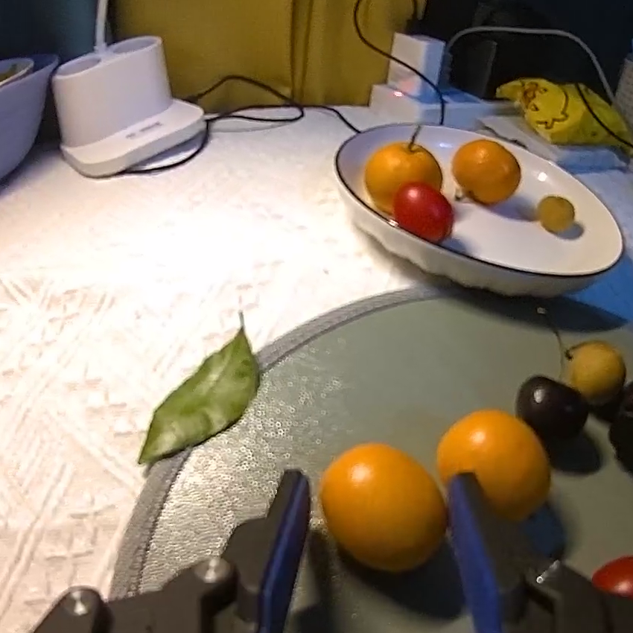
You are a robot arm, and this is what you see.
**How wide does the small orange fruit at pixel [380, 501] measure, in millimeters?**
36 mm.

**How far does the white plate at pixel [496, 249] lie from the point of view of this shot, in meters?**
0.243 m.

